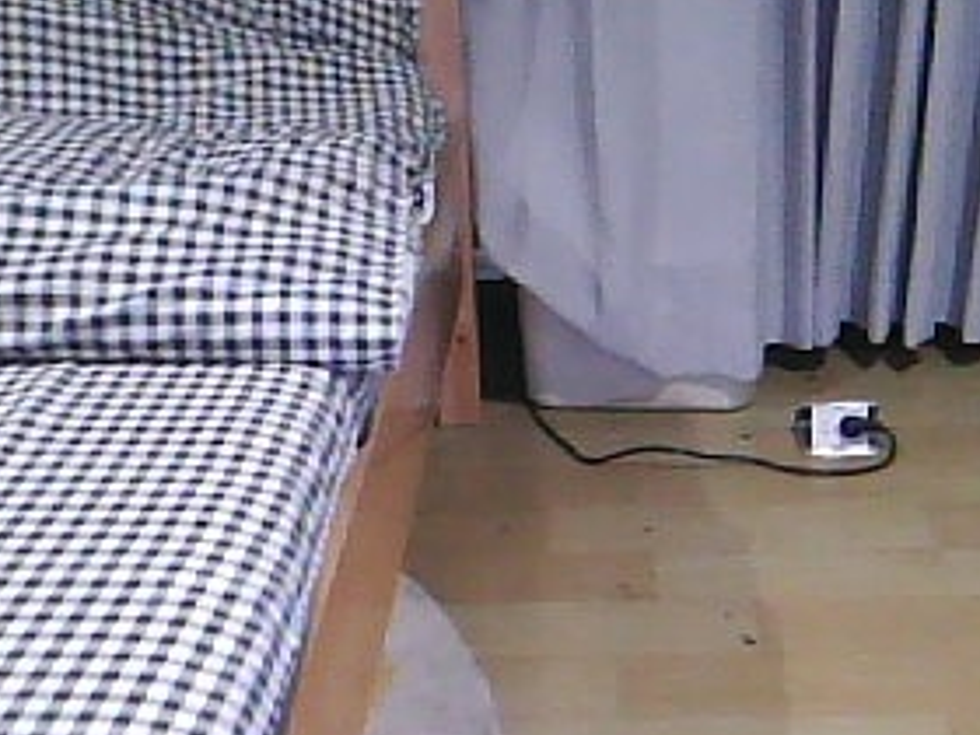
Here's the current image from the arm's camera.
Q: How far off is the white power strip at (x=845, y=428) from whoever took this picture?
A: approximately 225.6 cm
